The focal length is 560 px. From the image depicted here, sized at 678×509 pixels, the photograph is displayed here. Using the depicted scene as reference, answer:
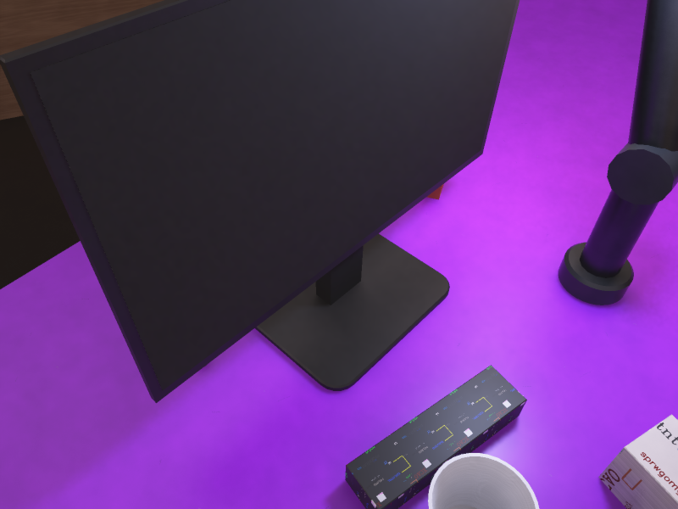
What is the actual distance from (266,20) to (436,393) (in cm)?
41.6

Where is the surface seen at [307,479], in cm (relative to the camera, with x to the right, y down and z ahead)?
(-3.1, 21.7, 53.7)

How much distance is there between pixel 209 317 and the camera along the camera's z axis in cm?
48.6

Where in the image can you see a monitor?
(262,166)

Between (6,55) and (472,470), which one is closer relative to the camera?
(6,55)

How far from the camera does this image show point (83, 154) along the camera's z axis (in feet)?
1.039

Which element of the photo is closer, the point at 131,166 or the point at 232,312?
the point at 131,166

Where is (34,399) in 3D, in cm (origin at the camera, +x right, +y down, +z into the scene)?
(-32.4, 15.5, 59.2)

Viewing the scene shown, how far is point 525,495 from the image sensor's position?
0.460m

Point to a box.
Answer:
(433, 440)

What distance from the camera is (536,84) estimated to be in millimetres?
1068

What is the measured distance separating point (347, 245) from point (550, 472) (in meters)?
0.304

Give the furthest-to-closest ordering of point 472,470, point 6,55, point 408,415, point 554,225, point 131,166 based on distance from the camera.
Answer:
point 554,225 > point 408,415 > point 472,470 > point 131,166 > point 6,55

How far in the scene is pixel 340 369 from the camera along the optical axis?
612 millimetres

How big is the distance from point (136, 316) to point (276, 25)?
0.232 metres

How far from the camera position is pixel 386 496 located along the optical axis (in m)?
0.493

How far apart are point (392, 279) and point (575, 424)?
261mm

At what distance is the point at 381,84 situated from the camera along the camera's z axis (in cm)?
49.8

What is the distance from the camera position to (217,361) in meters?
0.628
